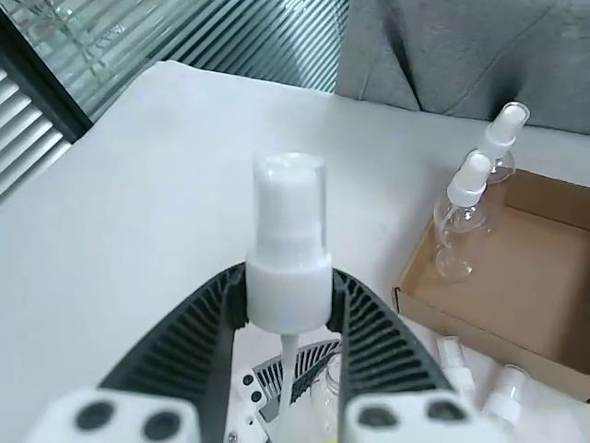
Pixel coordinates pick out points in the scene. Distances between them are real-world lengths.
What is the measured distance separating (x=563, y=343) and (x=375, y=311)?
0.30 m

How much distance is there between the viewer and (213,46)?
0.92 m

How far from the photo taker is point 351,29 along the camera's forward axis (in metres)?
0.47

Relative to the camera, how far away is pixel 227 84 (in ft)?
2.11

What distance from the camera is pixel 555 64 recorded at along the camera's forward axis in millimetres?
375

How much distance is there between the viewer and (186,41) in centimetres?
86.2

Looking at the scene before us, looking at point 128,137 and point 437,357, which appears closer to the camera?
point 437,357

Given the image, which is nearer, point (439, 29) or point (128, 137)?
point (439, 29)

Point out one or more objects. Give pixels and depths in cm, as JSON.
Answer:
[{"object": "capped bottle", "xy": [461, 222], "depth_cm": 32.3}, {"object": "box", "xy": [516, 278], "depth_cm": 37.2}]

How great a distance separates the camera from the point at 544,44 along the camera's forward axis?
14.22 inches

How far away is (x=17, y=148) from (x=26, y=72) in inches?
4.37

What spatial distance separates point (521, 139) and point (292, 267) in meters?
0.43

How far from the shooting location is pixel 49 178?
62.0 centimetres

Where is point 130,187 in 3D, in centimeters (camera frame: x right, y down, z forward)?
(-23.4, -4.6, 56.4)

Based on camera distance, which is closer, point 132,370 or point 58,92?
point 132,370

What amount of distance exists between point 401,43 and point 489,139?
0.664ft

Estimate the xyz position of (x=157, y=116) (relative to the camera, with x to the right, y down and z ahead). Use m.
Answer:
(-0.225, -0.162, 0.642)

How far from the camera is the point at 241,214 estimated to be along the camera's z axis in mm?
489
